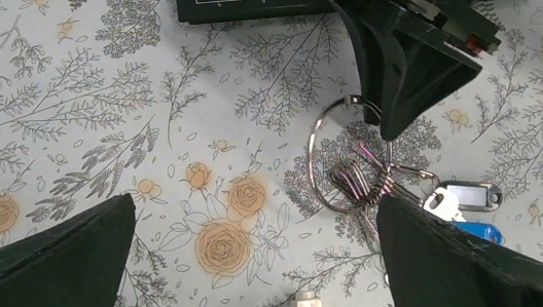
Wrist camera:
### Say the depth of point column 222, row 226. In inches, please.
12.5 inches.

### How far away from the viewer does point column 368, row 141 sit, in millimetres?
349 millimetres.

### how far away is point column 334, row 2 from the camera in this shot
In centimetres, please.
26.5 centimetres.

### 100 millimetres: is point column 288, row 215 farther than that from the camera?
Yes.

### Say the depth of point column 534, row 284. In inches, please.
2.9 inches.

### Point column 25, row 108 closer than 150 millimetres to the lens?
No.

